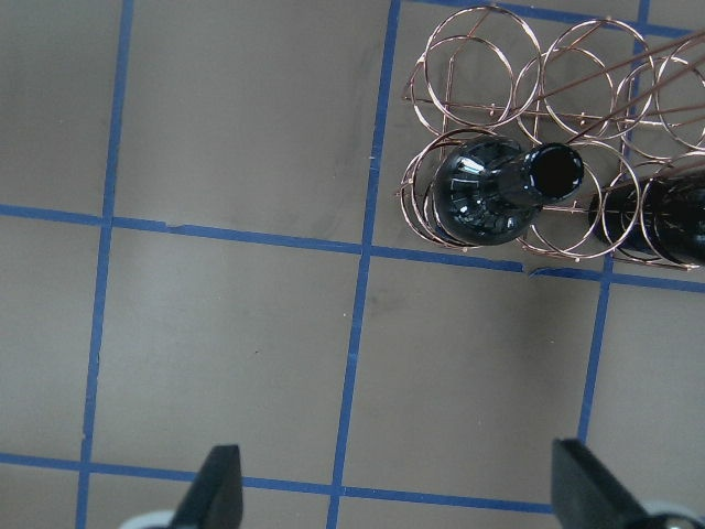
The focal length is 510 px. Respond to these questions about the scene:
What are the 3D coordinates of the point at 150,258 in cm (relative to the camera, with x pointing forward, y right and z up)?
(48.1, -19.7, 0.2)

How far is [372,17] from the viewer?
473 millimetres

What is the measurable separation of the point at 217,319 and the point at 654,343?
0.432 m

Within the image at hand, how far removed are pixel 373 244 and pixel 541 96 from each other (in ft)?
0.636

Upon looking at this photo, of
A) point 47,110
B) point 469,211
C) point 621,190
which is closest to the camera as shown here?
point 469,211

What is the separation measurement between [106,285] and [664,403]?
0.562 m

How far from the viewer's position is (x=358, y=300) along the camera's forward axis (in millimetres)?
492

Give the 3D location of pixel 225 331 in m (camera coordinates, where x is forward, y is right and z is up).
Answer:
(0.489, -0.129, -0.067)

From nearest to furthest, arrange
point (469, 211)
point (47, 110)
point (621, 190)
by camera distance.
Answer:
point (469, 211)
point (621, 190)
point (47, 110)

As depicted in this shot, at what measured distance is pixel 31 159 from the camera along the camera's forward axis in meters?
0.470

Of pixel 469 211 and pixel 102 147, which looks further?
pixel 102 147

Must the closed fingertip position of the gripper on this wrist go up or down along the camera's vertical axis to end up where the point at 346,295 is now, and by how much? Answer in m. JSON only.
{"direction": "up", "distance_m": 0.026}

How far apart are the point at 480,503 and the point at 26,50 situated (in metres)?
0.613

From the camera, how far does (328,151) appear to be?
0.480 metres

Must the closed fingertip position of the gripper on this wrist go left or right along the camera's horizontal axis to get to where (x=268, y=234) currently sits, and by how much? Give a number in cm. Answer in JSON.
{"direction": "left", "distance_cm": 9.7}

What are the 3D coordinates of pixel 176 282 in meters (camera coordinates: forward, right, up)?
(0.484, -0.173, -0.021)

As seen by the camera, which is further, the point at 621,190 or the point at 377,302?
the point at 377,302

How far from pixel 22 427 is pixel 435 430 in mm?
401

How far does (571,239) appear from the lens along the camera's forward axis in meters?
0.494

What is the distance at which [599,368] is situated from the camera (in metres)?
0.506

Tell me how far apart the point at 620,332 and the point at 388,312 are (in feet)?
0.762

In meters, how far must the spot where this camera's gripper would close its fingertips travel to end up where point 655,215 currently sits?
0.314

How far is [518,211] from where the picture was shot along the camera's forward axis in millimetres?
307

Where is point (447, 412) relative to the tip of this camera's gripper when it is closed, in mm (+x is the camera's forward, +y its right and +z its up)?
(343, 77, -90)

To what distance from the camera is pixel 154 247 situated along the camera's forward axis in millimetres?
481

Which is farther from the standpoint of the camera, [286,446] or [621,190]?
[286,446]

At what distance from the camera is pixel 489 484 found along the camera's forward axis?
1.674 ft
